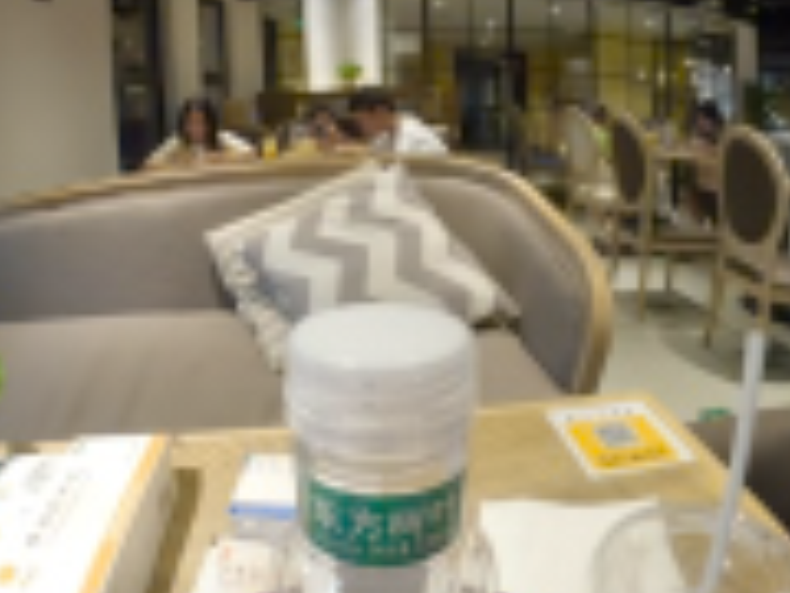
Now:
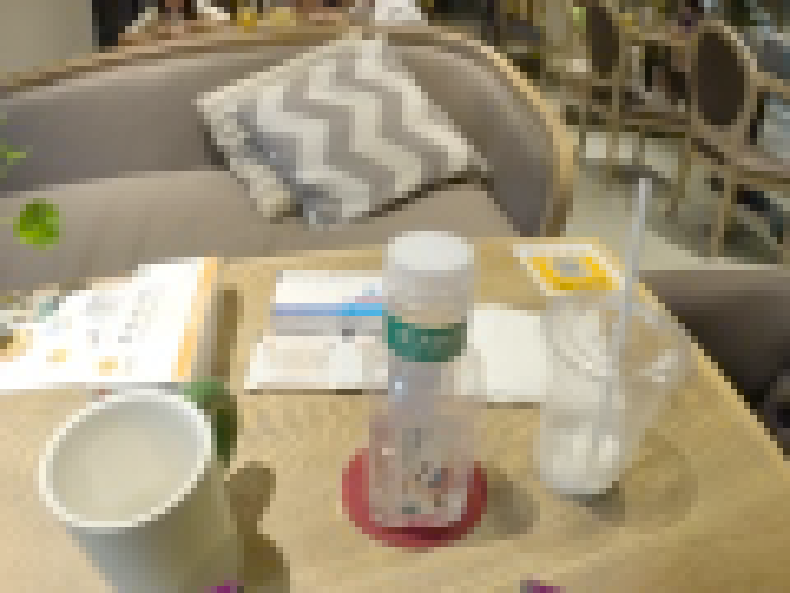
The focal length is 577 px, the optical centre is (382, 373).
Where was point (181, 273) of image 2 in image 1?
[117, 454]
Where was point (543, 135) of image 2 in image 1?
[575, 269]
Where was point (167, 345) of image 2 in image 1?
[79, 556]
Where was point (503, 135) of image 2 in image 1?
[532, 271]
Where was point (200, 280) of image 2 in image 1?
[139, 465]
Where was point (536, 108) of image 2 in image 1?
[566, 239]
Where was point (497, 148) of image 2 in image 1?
[525, 286]
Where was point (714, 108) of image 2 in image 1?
[745, 223]
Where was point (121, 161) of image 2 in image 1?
[127, 297]
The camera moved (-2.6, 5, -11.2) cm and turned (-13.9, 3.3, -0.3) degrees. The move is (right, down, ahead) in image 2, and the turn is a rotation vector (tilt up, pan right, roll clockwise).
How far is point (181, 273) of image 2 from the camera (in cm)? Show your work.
Same point in image 1: (117, 454)
Lens distortion: too large to triangulate
Estimated depth ≈ 44.9 cm
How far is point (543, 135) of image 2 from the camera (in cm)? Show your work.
Same point in image 1: (575, 269)
Lens distortion: too large to triangulate
Estimated depth ≈ 100.0 cm
